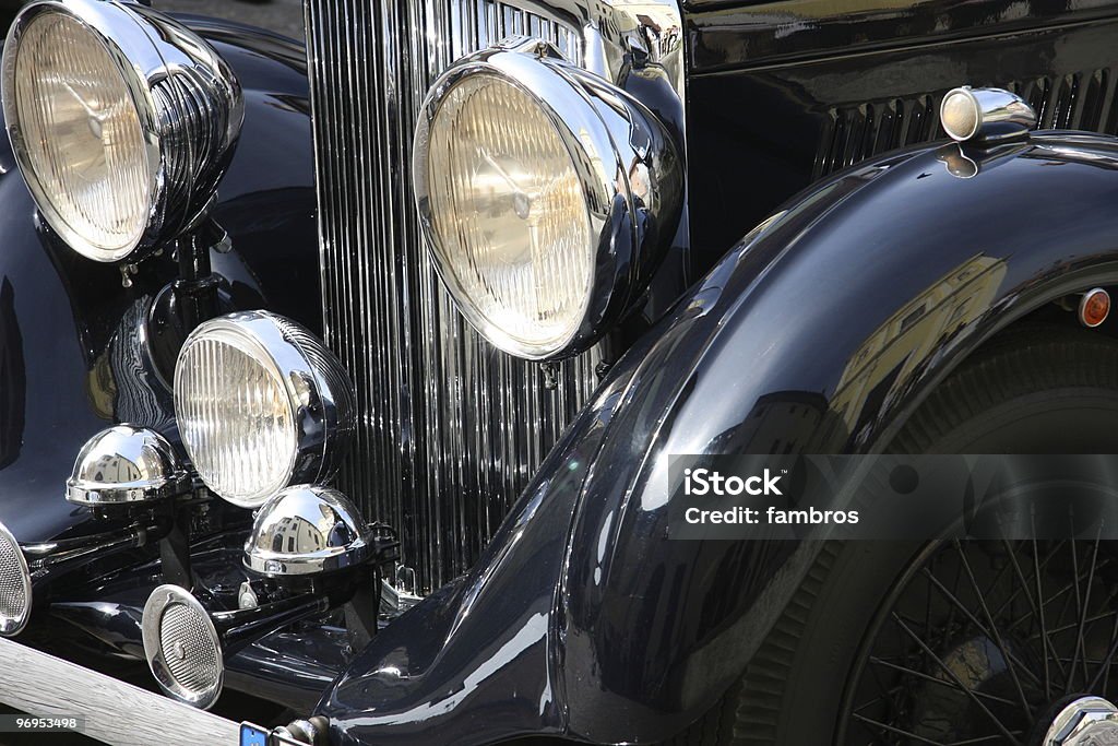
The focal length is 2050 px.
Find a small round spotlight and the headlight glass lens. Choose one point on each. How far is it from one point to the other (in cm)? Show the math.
Small round spotlight: pixel (262, 405), depth ≈ 168.4 cm
Headlight glass lens: pixel (509, 217), depth ≈ 155.5 cm
Difference in the image plane ≈ 25.1 cm
Depth difference = 168.4 - 155.5 = 12.9 cm
Total distance = sqrt(difference in the image plane^2 + depth difference^2) = sqrt(25.1^2 + 12.9^2) = 28.2 cm
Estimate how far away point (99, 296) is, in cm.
202.8
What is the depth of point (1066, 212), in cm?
145.8
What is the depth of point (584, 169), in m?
1.48
